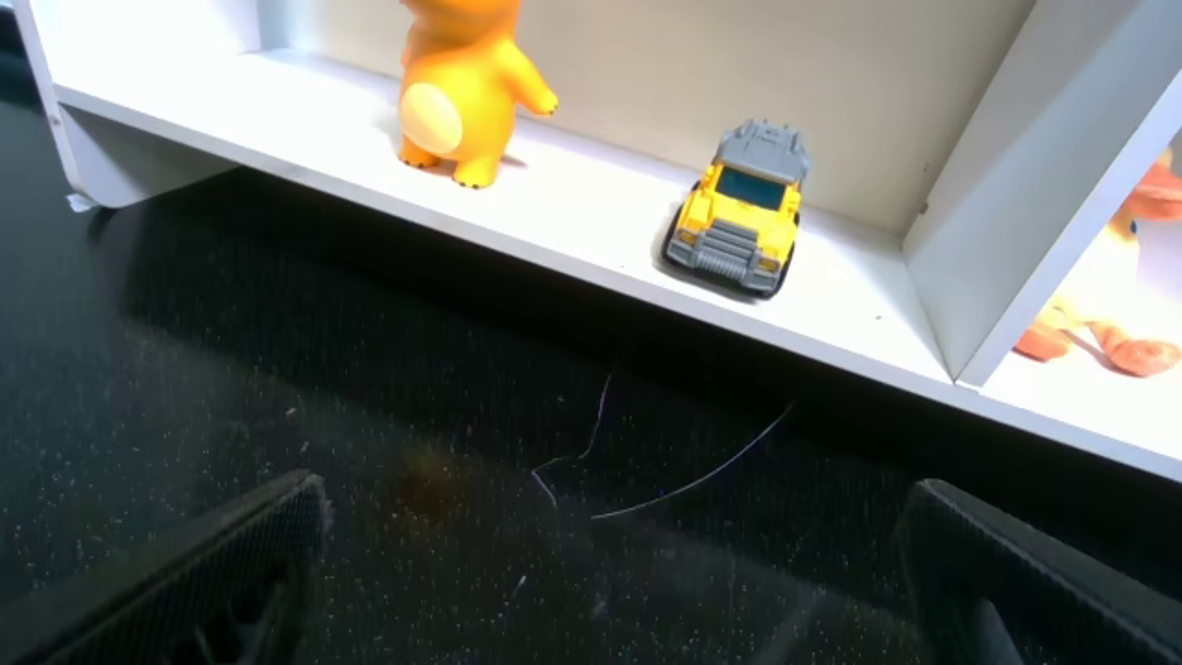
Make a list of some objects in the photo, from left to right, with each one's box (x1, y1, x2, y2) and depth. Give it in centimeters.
1. orange toy figure: [399, 0, 558, 188], 31.5 cm
2. yellow toy truck: [663, 120, 811, 297], 28.9 cm
3. orange toy figure: [1016, 150, 1182, 377], 31.9 cm

